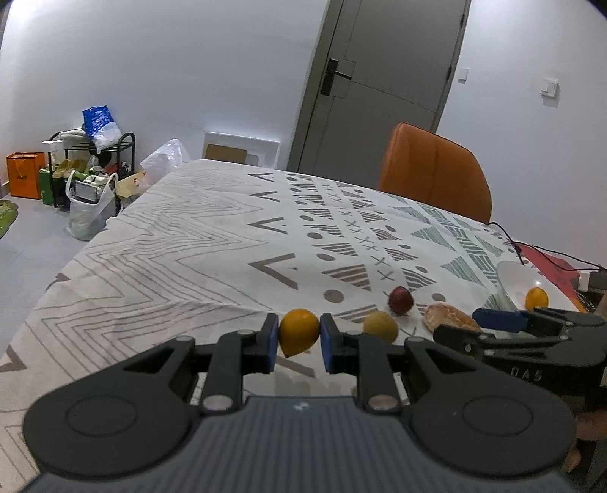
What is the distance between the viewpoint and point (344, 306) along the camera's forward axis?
23.3 centimetres

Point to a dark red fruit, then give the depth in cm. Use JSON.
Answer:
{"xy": [400, 300], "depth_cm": 23.1}

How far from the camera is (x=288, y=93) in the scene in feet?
4.65

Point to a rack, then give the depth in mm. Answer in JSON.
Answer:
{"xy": [130, 146], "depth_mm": 1428}

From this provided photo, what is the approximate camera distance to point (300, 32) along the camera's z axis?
3.972 ft

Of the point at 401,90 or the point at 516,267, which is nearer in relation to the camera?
the point at 516,267

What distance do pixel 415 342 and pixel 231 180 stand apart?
374 millimetres

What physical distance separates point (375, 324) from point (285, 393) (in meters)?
0.08

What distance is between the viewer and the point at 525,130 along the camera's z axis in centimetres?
86.5

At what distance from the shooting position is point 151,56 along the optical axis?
1.17 meters

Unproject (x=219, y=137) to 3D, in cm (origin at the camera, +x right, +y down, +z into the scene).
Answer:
(-46.9, -66.9, 148.2)

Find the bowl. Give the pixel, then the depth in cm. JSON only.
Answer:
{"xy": [510, 273], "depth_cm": 30.9}

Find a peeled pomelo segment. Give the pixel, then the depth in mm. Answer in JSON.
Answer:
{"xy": [450, 317], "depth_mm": 224}

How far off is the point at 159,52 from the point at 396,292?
1.76 metres

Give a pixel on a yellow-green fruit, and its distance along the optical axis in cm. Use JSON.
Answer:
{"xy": [380, 327], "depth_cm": 19.3}

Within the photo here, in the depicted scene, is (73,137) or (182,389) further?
(73,137)

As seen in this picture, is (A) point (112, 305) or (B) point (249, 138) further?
(B) point (249, 138)

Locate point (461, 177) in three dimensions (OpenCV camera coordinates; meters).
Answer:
(0.530, -0.251, 0.800)

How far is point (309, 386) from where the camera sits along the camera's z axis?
0.16 m

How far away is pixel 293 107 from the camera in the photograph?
1.47 meters

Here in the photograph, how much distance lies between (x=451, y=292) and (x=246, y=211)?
0.844ft

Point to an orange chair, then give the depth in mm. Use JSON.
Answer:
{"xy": [434, 173], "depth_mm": 796}

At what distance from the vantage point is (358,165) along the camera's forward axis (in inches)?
66.18
